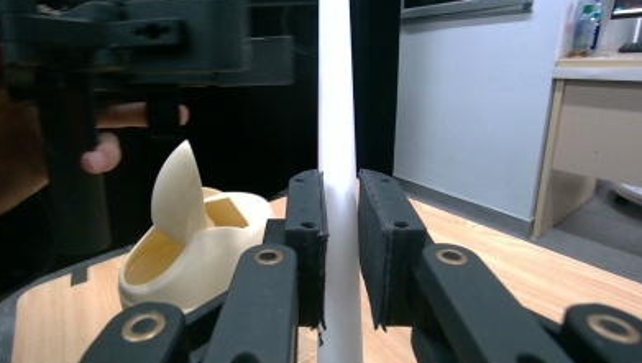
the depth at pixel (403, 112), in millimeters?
1889 mm, roughly.
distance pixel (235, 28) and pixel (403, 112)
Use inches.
Just about 73.2 in.
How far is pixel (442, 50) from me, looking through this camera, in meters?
The camera is 1.606 m from pixel (442, 50).
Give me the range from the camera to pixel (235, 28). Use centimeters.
The camera is 11.6 cm from pixel (235, 28).
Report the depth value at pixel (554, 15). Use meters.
The depth is 1.230 m.
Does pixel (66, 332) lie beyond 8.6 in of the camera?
yes
